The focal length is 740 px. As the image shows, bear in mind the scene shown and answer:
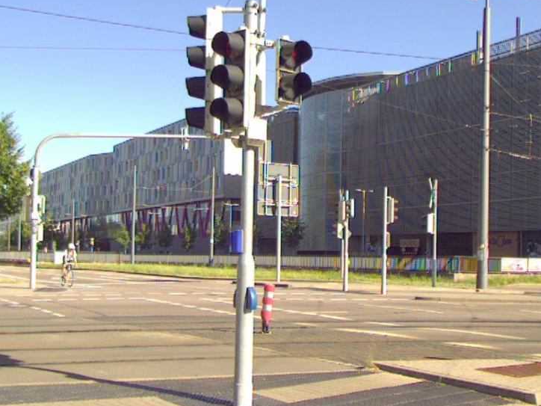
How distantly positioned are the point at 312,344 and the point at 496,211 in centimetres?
6975

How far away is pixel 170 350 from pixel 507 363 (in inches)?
164

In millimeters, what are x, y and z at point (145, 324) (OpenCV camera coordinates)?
(-2219, 2064, 12908)

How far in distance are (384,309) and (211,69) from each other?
1158 centimetres

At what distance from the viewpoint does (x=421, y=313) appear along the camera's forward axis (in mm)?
16349

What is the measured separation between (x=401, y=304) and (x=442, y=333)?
597cm

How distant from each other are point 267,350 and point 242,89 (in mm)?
4145

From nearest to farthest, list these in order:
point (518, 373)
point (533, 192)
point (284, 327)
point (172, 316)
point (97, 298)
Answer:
point (518, 373), point (284, 327), point (172, 316), point (97, 298), point (533, 192)

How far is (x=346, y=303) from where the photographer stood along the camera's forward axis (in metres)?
18.3

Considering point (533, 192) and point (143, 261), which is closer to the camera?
point (143, 261)

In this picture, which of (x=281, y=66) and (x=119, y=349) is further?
(x=119, y=349)

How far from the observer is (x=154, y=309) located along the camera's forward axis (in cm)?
1581

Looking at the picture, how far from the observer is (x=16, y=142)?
33.9m

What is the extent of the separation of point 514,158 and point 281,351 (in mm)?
69541

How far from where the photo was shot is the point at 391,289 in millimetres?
24257

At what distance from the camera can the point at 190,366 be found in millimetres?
8222

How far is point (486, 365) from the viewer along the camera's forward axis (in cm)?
826

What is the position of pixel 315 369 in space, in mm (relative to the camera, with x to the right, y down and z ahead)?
(491, 1763, 8018)

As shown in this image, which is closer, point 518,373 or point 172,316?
point 518,373

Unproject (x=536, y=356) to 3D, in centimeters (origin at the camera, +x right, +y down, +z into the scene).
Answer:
(323, 179, 891)

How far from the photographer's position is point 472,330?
41.6 ft

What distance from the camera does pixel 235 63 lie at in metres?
6.38

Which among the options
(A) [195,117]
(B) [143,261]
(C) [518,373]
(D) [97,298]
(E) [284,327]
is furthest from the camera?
(B) [143,261]
